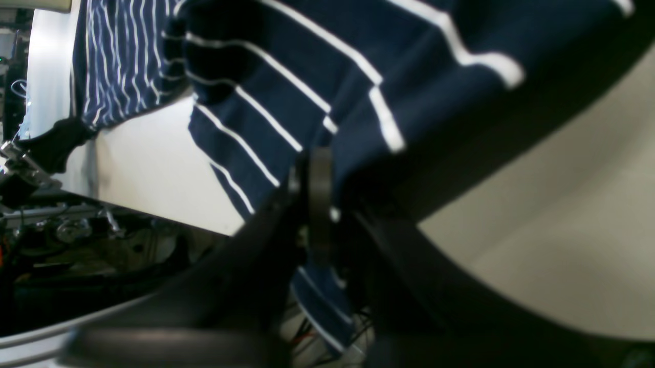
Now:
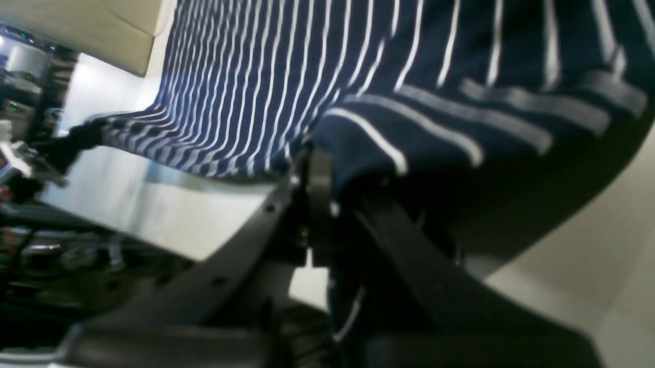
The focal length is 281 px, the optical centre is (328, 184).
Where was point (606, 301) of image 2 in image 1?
out of view
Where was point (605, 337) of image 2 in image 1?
out of view
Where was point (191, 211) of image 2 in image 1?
[135, 157]
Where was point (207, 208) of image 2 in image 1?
[147, 149]
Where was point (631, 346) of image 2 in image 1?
out of view
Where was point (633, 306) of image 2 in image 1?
out of view
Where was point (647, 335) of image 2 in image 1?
out of view
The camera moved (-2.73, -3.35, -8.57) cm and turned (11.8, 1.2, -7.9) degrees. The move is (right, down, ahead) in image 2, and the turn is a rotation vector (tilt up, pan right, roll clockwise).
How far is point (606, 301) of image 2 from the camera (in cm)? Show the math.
Same point in image 1: out of view, so can't triangulate
Depth by eye: about 13.8 cm
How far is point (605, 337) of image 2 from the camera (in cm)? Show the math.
Same point in image 1: out of view, so can't triangulate
Depth by eye: about 13.7 cm
